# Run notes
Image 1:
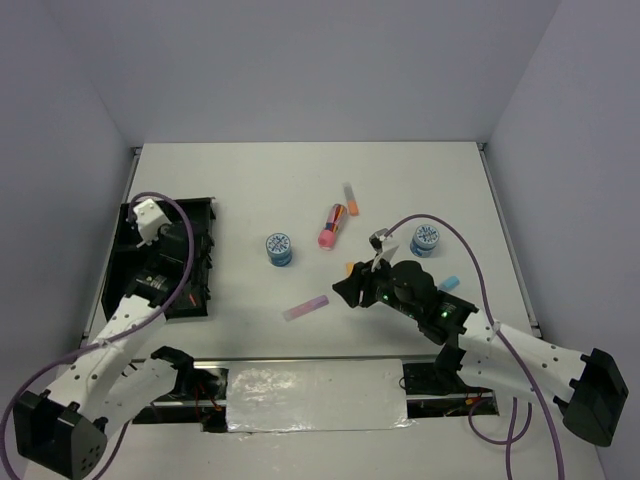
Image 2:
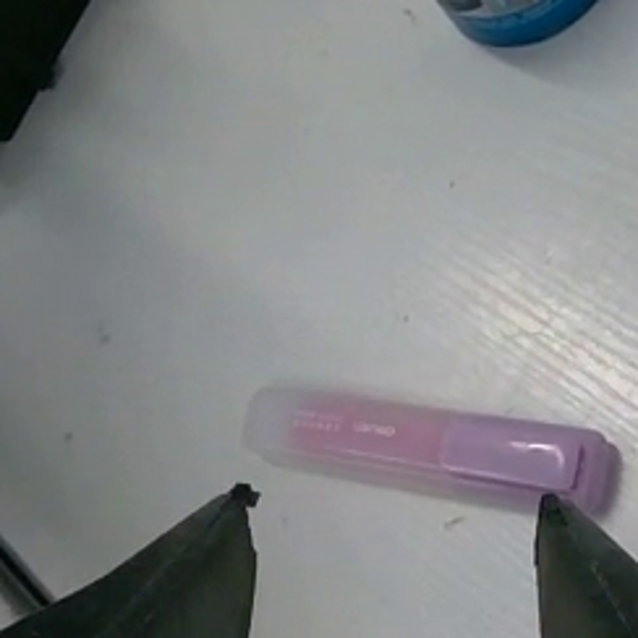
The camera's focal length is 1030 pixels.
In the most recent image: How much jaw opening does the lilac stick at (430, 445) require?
It measures about 26 mm.
